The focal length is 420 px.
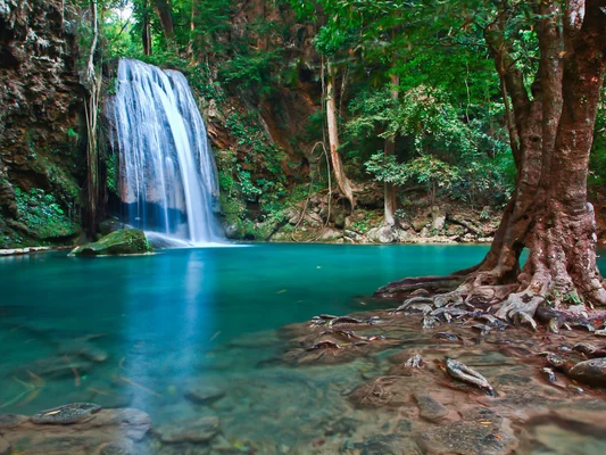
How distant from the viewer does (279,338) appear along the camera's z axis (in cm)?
389

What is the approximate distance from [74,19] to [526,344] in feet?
59.3

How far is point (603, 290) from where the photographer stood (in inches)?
167

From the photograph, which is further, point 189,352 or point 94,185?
point 94,185

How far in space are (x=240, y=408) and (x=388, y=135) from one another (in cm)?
1699

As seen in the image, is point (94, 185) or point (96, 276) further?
point (94, 185)

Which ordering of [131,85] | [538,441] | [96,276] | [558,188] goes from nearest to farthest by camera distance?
[538,441], [558,188], [96,276], [131,85]

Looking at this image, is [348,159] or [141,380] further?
[348,159]

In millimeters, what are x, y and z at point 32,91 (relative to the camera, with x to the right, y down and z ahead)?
(-9272, -4662, 14683)

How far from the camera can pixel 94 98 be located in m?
15.9

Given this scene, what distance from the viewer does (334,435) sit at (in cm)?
208

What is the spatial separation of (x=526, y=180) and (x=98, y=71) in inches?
645

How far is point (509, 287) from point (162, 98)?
18.1 m

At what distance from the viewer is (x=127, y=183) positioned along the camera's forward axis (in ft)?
56.2

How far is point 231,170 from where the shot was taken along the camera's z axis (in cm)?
2174

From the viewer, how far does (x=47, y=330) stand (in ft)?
14.3

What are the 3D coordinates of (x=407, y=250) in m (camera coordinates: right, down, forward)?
(3.70, 0.82, 14.71)

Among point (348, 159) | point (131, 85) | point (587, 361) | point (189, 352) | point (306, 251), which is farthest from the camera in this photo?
point (348, 159)

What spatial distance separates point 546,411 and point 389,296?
3604mm

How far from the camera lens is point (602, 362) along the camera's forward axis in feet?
8.23

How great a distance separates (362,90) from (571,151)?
17.6 metres

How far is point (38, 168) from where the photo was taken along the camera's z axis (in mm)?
15116

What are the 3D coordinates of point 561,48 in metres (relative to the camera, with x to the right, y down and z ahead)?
(3.08, -2.14, 4.90)
